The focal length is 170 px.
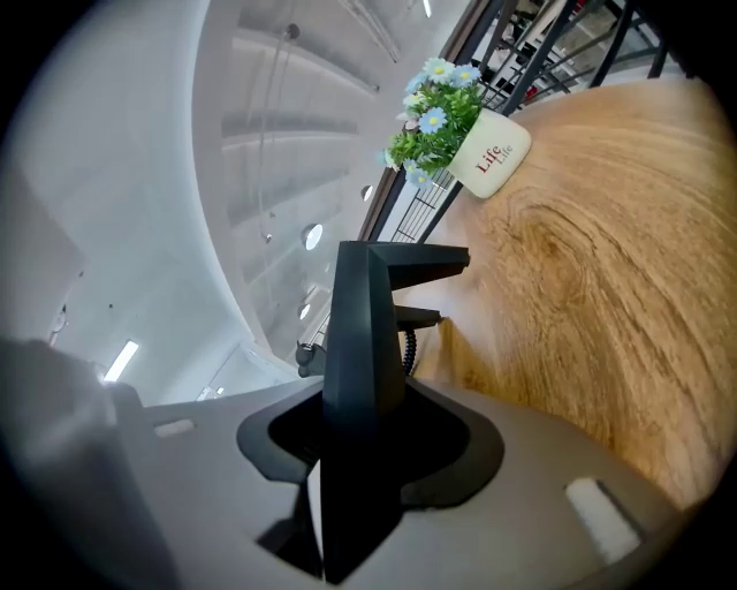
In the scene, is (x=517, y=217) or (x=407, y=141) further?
(x=407, y=141)

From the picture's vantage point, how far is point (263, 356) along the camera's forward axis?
8.882 feet

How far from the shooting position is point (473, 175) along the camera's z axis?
7.48 inches

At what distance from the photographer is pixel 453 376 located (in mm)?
133

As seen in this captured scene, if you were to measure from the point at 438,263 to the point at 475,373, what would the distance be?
0.088m

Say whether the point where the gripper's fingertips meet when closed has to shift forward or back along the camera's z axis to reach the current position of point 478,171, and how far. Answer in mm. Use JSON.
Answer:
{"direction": "forward", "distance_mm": 73}

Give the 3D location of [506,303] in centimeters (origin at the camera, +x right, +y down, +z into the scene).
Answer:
(10.7, 0.6, 11.5)

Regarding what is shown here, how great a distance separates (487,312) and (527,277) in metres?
0.044

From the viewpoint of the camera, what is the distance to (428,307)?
0.862 ft

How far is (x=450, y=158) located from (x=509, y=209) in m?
0.107

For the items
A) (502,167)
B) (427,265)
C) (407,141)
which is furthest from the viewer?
(407,141)

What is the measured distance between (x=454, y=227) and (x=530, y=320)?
308 mm

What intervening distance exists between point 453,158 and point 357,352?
261mm

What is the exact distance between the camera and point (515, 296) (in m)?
0.108

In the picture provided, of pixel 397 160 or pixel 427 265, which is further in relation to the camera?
pixel 397 160

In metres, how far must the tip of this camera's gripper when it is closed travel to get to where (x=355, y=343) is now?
0.028

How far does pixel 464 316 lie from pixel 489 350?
0.188ft

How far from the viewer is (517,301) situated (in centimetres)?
10.5

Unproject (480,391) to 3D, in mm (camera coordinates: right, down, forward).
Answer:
(75, 65, 97)

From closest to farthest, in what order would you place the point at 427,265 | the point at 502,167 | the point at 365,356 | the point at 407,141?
1. the point at 365,356
2. the point at 427,265
3. the point at 502,167
4. the point at 407,141

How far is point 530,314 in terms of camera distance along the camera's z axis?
89mm

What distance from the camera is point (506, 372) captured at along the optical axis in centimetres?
8.6

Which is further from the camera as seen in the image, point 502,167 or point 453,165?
point 453,165

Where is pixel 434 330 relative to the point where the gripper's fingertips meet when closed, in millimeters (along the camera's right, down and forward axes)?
(88, -10, 100)

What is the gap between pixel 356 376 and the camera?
87 millimetres

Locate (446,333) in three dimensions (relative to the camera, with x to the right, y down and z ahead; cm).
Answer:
(8.4, 4.2, 17.9)
